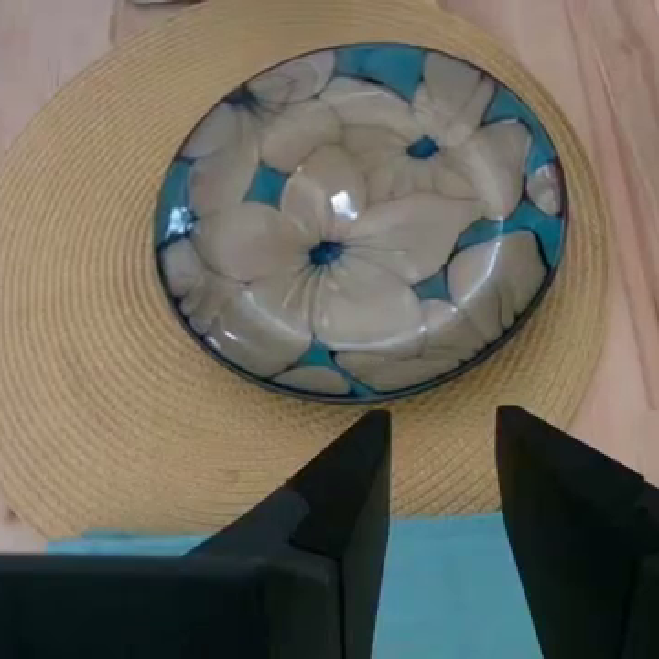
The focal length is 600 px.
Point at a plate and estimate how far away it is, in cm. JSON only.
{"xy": [361, 207], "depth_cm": 32.4}
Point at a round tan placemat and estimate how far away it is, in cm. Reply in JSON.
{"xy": [130, 440], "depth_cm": 29.9}
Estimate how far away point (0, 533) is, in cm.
29.0
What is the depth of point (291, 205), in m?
0.328
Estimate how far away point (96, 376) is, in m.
0.313
